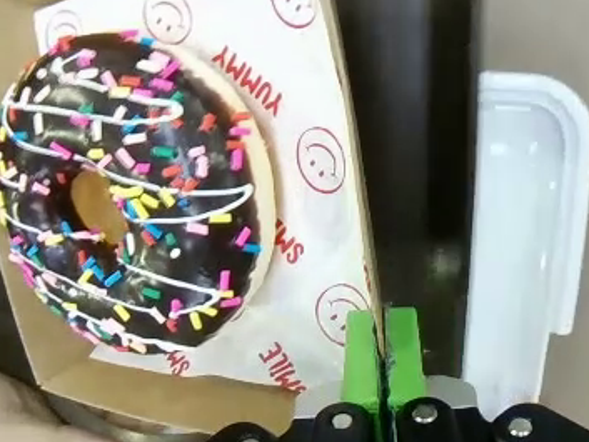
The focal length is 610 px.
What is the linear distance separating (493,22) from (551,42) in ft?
0.137

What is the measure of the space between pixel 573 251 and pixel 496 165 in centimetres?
7.8

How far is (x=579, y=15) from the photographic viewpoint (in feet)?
1.153

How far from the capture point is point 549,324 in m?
0.394

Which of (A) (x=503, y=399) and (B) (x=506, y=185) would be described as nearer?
(B) (x=506, y=185)

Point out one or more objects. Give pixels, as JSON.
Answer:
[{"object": "sprinkled donut", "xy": [129, 190]}]

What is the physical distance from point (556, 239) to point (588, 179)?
0.153ft

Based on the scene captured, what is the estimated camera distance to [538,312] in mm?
406

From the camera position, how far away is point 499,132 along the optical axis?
38.4 centimetres

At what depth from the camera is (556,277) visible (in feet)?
1.257

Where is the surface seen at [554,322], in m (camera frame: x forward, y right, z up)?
(0.391, 0.179, -0.074)

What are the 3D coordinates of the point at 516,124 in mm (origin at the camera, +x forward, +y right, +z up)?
(378, 147, 63)

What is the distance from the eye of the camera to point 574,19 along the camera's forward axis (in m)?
0.353

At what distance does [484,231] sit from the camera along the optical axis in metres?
0.408

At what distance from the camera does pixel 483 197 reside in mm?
401

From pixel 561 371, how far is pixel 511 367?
1.61 inches
